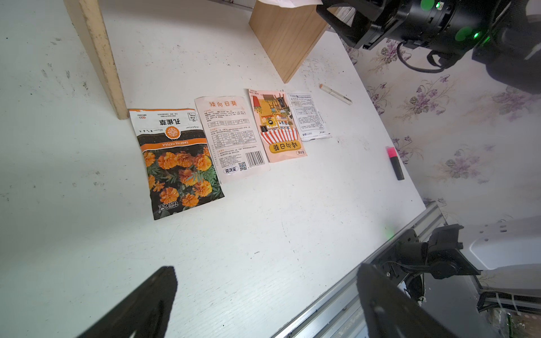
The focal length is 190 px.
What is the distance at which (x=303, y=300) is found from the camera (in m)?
0.344

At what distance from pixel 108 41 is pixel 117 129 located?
14.3 centimetres

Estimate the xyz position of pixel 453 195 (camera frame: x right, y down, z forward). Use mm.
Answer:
(635, 92, 644)

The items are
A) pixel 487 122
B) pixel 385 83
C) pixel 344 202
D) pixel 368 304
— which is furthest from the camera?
pixel 385 83

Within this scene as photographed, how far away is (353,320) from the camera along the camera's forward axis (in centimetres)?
37.4

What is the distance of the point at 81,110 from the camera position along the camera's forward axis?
0.286m

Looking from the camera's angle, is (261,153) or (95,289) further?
(261,153)

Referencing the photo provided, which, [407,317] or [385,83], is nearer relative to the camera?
[407,317]

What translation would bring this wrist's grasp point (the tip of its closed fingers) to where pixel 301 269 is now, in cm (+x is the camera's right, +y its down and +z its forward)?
(6.5, 13.4, 26.7)

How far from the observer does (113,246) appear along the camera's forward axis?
9.92 inches

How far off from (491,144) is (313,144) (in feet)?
1.792

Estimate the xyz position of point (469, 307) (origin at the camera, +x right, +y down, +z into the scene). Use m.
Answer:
(0.592, 0.387, 0.555)

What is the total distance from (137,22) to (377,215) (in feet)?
2.293

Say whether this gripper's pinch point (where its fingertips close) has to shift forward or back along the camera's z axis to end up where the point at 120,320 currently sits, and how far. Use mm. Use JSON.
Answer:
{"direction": "back", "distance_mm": 35}

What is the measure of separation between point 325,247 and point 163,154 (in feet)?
1.168

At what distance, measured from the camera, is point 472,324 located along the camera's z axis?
535 mm

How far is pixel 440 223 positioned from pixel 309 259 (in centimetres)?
57.4

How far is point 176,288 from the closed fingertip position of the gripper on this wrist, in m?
0.047

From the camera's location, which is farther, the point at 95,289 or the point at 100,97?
the point at 100,97

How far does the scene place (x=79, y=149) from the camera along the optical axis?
270 mm

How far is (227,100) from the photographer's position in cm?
41.3

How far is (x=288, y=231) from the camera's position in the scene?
375 mm

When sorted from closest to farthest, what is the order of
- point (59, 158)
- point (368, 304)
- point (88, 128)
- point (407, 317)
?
point (407, 317)
point (368, 304)
point (59, 158)
point (88, 128)

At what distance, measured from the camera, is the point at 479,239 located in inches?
14.30

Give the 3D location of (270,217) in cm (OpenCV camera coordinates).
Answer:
(0.6, 9.1, 36.8)

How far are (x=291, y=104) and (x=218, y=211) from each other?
0.321 metres

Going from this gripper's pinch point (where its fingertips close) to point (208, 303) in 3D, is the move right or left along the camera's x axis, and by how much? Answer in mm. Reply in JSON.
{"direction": "left", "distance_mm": 87}
